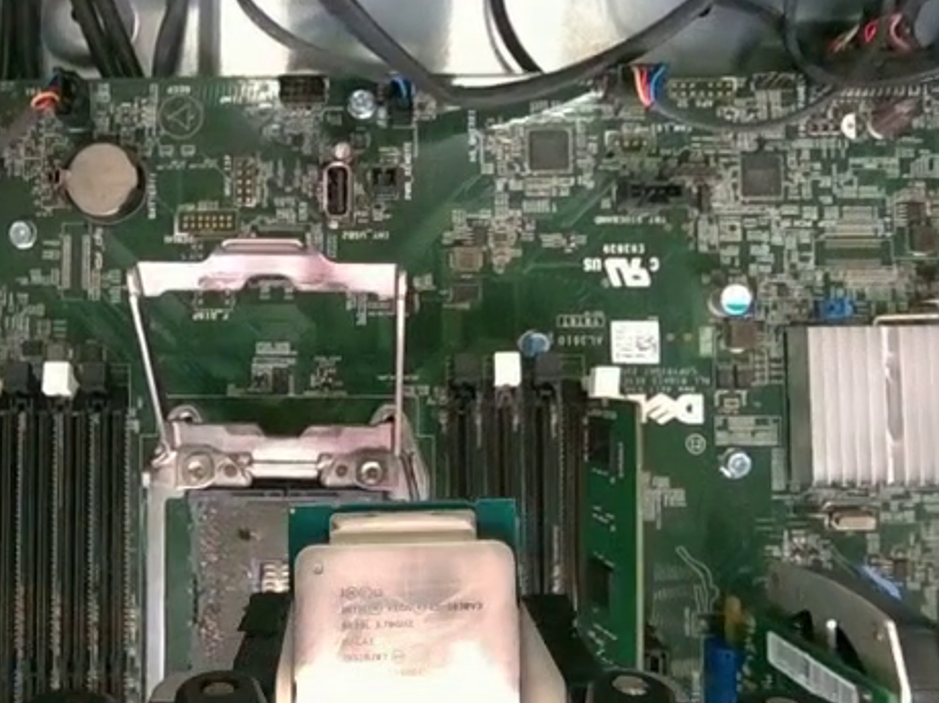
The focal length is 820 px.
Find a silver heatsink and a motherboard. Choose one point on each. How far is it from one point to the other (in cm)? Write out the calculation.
Silver heatsink: pixel (884, 397), depth ~ 20.6 cm
Motherboard: pixel (721, 352), depth ~ 21.9 cm
Offset across the image ~ 3.8 cm
Depth offset = 21.9 - 20.6 = 1.3 cm
Distance = sqrt(offset across the image**2 + depth offset**2) = sqrt(3.8**2 + 1.3**2) = 4.0 cm
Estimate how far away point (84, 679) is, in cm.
21.6
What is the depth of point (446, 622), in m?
0.153
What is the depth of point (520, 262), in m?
0.222
